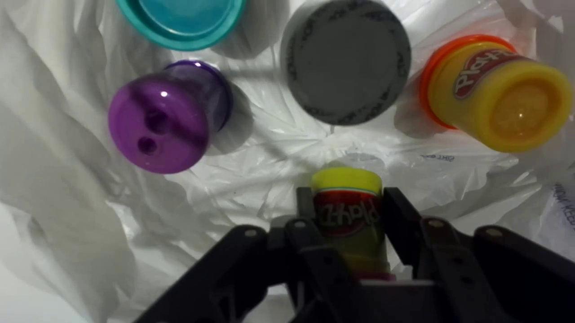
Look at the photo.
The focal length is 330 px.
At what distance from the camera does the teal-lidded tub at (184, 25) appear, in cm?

Somewhere near 13 centimetres.

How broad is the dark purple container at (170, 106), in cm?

4 centimetres or so.

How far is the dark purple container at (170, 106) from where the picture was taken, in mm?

Estimated at 139 millimetres.

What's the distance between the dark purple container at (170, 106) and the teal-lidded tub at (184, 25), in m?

0.03 metres

